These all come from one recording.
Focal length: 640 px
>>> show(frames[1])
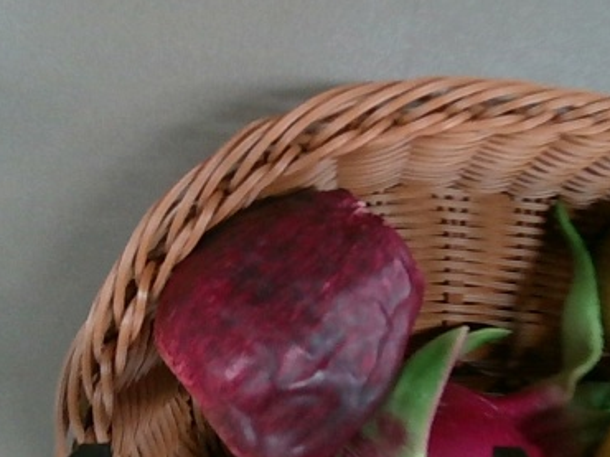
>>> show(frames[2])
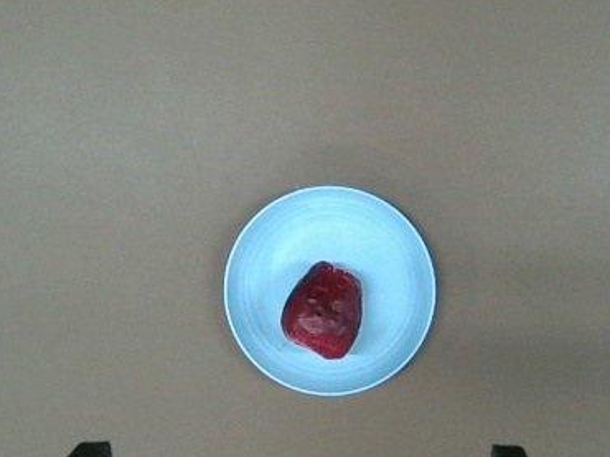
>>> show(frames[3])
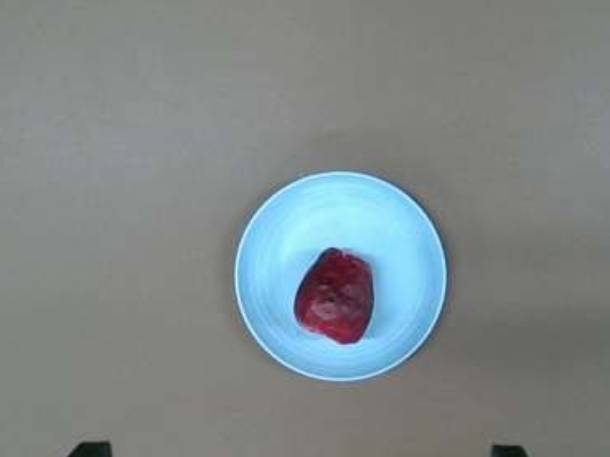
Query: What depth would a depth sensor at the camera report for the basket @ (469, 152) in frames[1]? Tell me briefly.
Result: About 22.2 cm from the camera.
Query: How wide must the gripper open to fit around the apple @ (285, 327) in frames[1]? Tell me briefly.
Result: The apple @ (285, 327) in frames[1]: about 7.3 cm.
